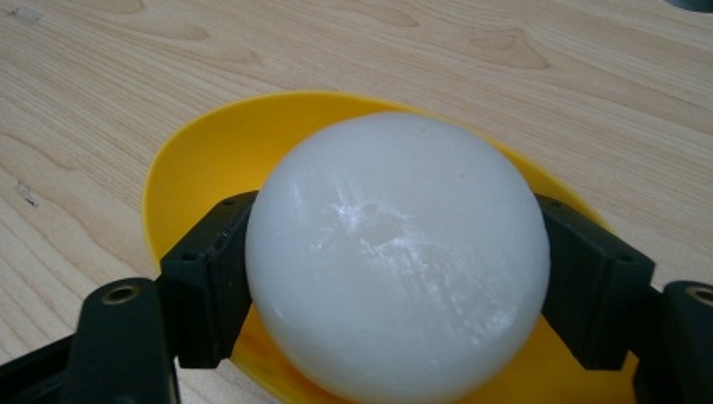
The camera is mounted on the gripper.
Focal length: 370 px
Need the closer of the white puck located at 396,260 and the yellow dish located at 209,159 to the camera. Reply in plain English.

the white puck

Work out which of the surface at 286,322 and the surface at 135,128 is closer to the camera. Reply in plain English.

The surface at 286,322 is closer.

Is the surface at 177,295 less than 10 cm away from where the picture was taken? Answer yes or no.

yes

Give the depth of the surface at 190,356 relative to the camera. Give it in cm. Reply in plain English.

I'd say 7.1 cm.

